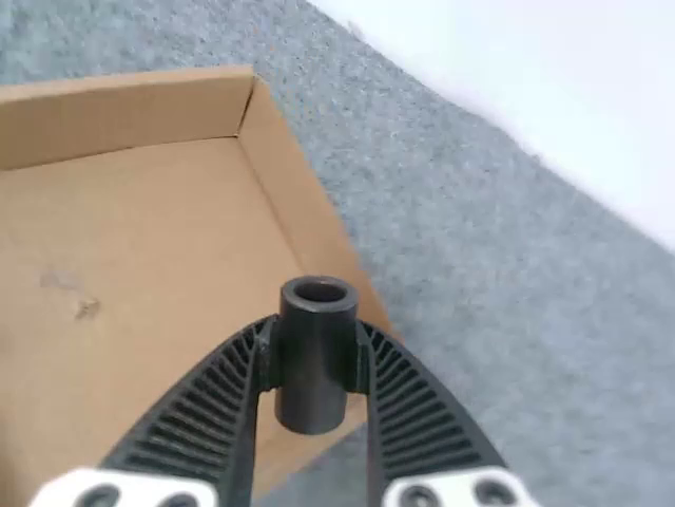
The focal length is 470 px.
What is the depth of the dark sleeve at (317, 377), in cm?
11.6
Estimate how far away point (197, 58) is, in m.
0.263
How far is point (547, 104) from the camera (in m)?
0.323
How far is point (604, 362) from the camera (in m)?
0.297
